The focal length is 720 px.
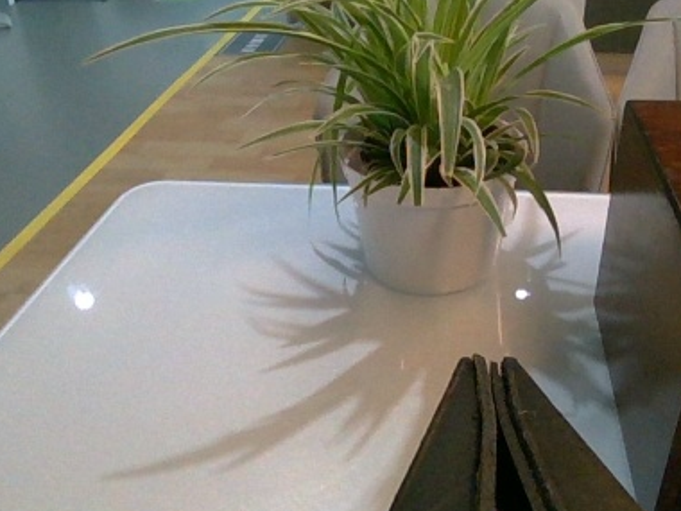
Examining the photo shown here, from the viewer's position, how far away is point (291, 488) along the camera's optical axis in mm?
518

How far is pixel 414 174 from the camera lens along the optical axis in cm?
54.9

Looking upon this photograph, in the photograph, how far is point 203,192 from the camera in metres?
0.899

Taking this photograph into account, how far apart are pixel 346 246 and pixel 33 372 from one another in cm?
32.0

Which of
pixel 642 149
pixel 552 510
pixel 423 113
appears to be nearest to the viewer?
pixel 552 510

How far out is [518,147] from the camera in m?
0.597

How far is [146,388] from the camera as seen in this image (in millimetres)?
619

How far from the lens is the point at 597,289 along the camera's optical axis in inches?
25.27

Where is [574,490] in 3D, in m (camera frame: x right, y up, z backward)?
(0.023, -0.024, -0.070)

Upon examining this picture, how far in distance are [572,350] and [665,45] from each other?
0.640 m

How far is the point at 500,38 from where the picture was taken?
0.599m

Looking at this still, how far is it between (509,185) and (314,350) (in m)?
0.225

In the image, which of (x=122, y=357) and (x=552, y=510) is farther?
(x=122, y=357)

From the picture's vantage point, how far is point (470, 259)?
66.6cm

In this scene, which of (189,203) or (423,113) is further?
(189,203)

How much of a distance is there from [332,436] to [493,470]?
0.496m

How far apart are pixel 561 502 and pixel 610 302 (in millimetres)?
559

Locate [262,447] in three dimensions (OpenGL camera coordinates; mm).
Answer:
(-58, -145, -555)

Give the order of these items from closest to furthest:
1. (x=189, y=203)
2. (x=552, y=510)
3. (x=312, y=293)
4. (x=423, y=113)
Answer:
(x=552, y=510), (x=423, y=113), (x=312, y=293), (x=189, y=203)

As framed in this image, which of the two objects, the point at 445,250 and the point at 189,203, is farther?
the point at 189,203

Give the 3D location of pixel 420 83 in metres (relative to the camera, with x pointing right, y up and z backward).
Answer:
(0.064, 0.136, -0.559)

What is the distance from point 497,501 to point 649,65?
1.077m

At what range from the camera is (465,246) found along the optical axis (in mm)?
651
